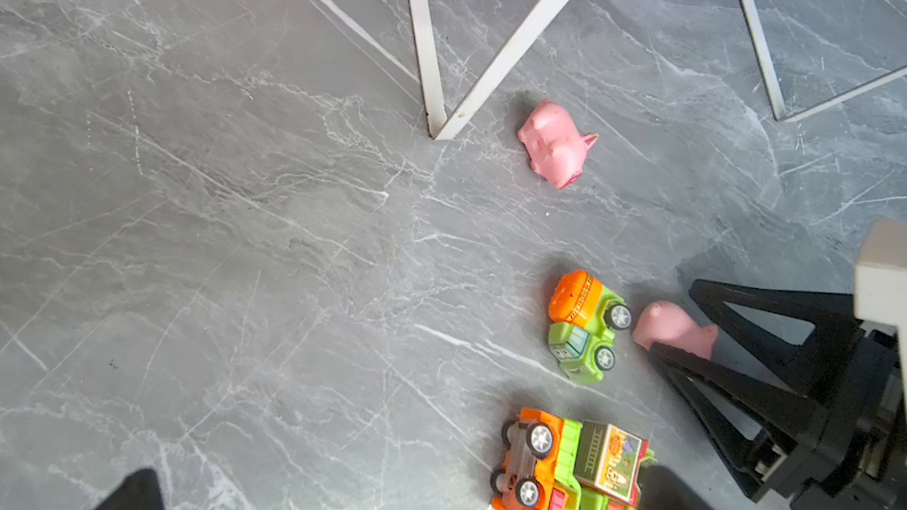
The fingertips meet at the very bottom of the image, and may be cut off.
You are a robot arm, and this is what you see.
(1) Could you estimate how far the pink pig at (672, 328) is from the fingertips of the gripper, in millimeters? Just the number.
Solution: 252
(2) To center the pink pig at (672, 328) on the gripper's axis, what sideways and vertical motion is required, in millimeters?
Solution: right: 151 and down: 107
